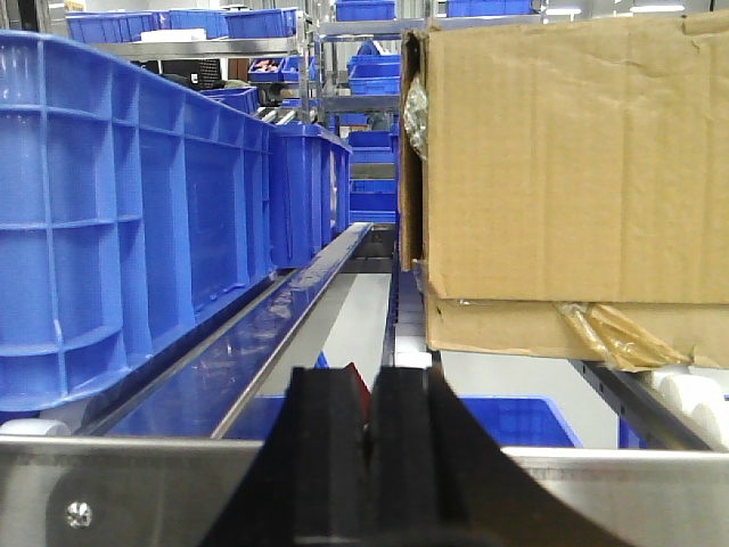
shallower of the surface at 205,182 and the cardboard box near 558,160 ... cardboard box near 558,160
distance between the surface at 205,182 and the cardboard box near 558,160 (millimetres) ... 249
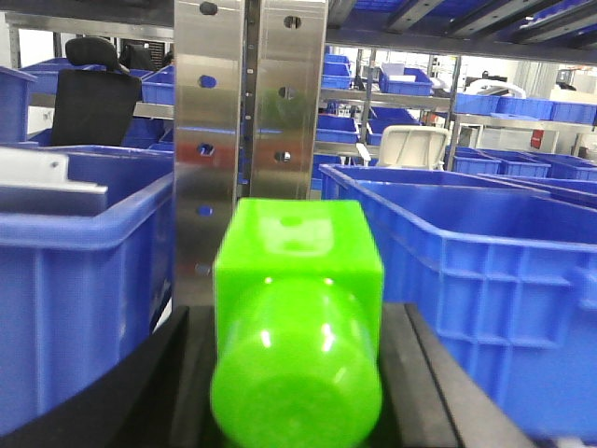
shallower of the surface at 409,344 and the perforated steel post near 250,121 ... surface at 409,344
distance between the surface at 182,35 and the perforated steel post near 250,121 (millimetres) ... 73
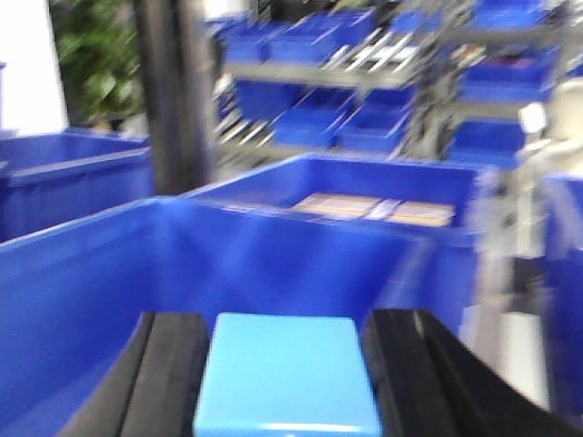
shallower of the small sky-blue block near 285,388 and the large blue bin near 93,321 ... small sky-blue block
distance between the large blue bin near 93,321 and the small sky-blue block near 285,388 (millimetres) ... 524
